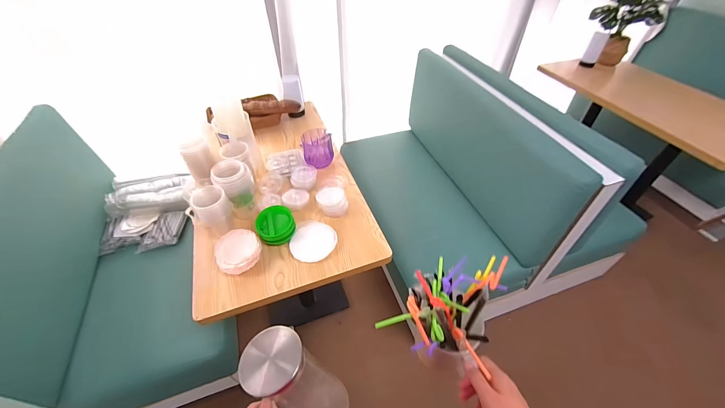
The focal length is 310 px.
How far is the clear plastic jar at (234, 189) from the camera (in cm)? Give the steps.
Endpoints: (217, 163), (256, 214)
Actual span ~ 21.6 cm
Apparent span = sqrt((256 - 217)**2 + (214 - 163)**2) = 64 px
Depth = focal length * actual span / apparent span = 310 * 21.6 / 64 = 104.6 cm
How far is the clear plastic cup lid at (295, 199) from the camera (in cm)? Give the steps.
Endpoints: (281, 199), (309, 199)
Actual span ~ 10.3 cm
Apparent span = 309 - 281 = 28 px
Depth = focal length * actual span / apparent span = 310 * 10.3 / 28 = 114.0 cm
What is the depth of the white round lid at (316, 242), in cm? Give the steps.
Endpoints: (288, 243), (337, 242)
Actual span ~ 15.9 cm
Apparent span = sqrt((337 - 288)**2 + (243 - 242)**2) = 49 px
Depth = focal length * actual span / apparent span = 310 * 15.9 / 49 = 100.6 cm
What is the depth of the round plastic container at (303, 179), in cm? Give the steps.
Endpoints: (289, 177), (317, 177)
Actual span ~ 10.7 cm
Apparent span = 317 - 289 = 28 px
Depth = focal length * actual span / apparent span = 310 * 10.7 / 28 = 118.5 cm
